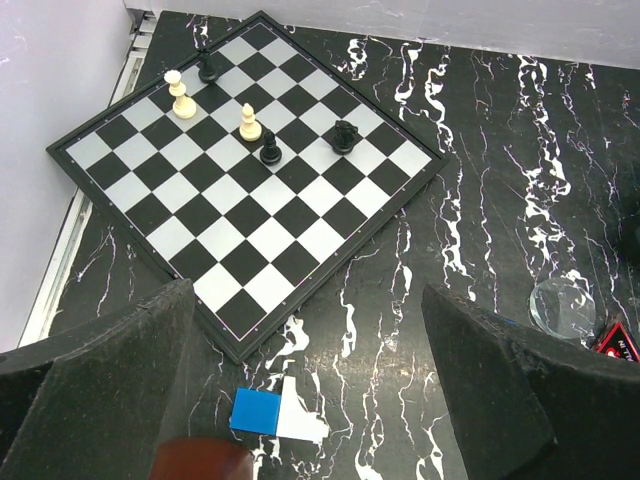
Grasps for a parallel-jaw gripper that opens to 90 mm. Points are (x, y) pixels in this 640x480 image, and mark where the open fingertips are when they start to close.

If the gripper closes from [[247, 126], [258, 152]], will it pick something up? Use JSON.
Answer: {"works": false, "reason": "finger_hits_object"}

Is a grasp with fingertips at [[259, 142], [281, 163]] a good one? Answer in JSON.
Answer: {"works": true}

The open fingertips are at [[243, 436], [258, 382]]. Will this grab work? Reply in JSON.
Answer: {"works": true}

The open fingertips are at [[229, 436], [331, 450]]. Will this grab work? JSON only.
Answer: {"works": false, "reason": "blocked"}

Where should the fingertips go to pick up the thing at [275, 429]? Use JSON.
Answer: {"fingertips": [[275, 446], [286, 365]]}

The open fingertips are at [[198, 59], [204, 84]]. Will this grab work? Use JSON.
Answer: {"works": true}

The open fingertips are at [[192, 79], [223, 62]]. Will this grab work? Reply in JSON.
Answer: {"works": true}

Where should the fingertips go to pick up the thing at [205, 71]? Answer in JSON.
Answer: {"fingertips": [[191, 72], [226, 69]]}

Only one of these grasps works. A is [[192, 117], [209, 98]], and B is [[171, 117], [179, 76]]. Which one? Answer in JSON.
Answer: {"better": "B", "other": "misses"}

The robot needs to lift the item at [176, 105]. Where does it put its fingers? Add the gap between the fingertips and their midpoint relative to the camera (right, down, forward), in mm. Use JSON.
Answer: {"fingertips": [[169, 106], [188, 85]], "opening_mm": 34, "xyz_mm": [-147, -161, 426]}

